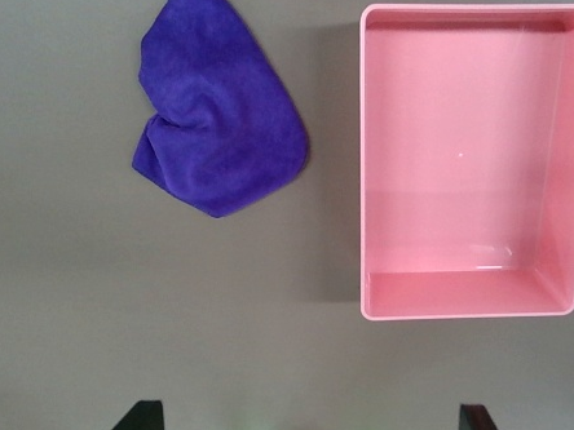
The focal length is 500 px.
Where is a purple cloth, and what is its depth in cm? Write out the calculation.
Location: (224, 142)
Opposite edges: (149, 30), (254, 200)
Apparent span = √((254 − 149)² + (200 − 30)²) = 200 px
Real span ≈ 21.3 cm
Distance = focal length × real span ÷ apparent span = 500 × 21.3 ÷ 200 = 53.2 cm
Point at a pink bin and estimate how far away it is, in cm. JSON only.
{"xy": [485, 100], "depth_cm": 56.3}
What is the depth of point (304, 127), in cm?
57.6
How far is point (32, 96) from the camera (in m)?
0.552
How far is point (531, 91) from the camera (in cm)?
56.2
